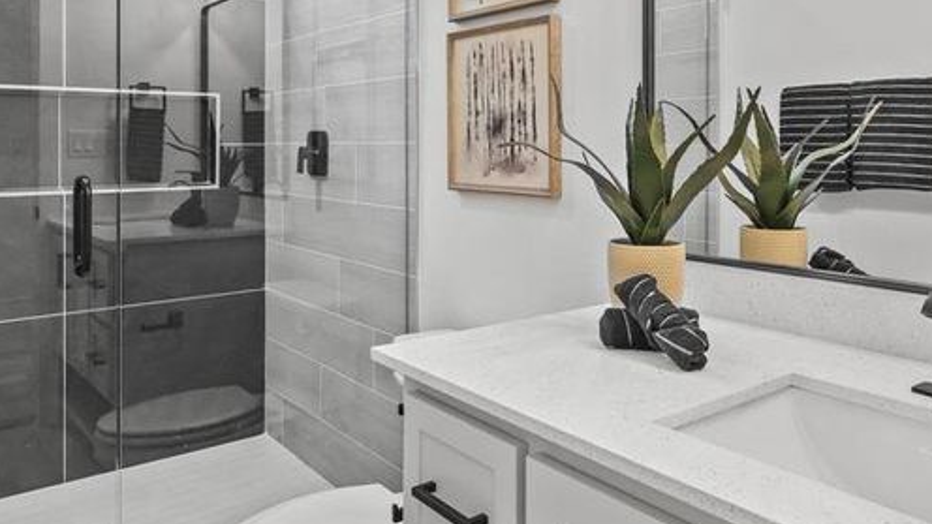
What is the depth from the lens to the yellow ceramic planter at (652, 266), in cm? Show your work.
Edges: (607, 271), (685, 271)
True size across the view ≈ 13.3 cm
Size in pixels = 685 - 607 = 78 px
Focal length ≈ 800 px
Distance from the camera = focal length * true size / size in pixels = 800 * 13.3 / 78 = 136.4 cm
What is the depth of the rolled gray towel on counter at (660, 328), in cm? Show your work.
Edges: (600, 317), (709, 350)
True size across the view ≈ 16.7 cm
Size in pixels = sqrt((709 - 600)^2 + (350 - 317)^2) = 114 px
Distance from the camera = focal length * true size / size in pixels = 800 * 16.7 / 114 = 117.2 cm
